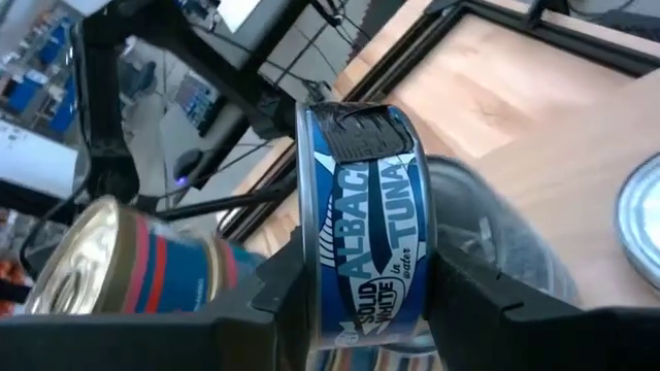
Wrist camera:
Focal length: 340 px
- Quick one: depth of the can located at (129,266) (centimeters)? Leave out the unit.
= 11.8
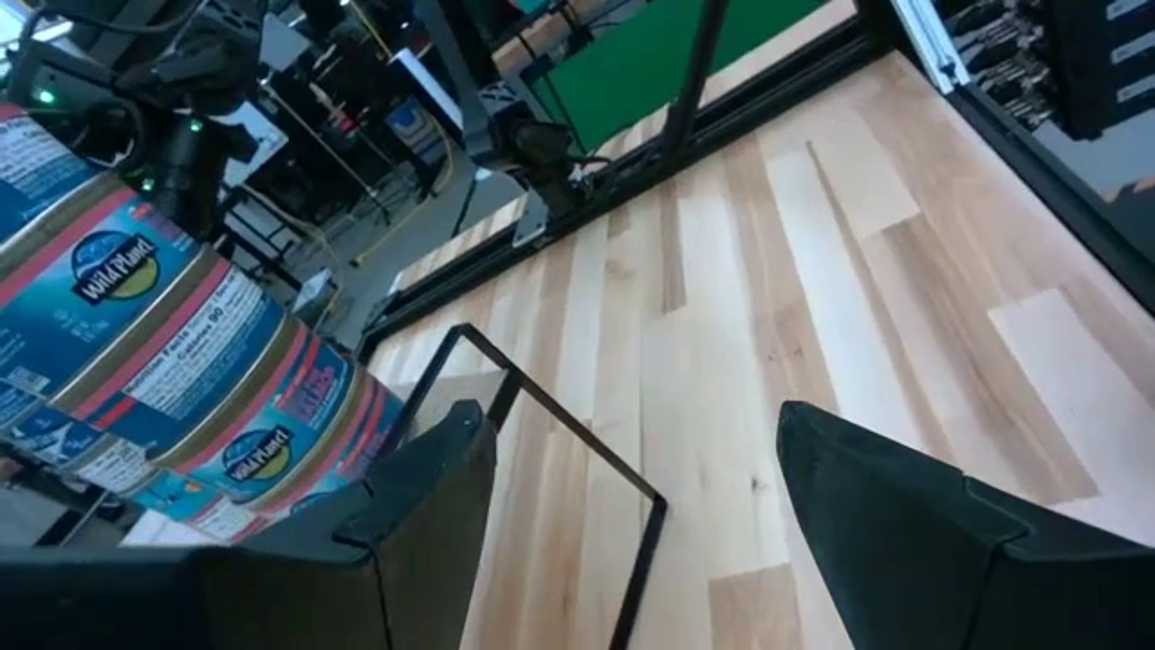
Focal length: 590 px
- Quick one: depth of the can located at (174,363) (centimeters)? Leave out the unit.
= 21.7
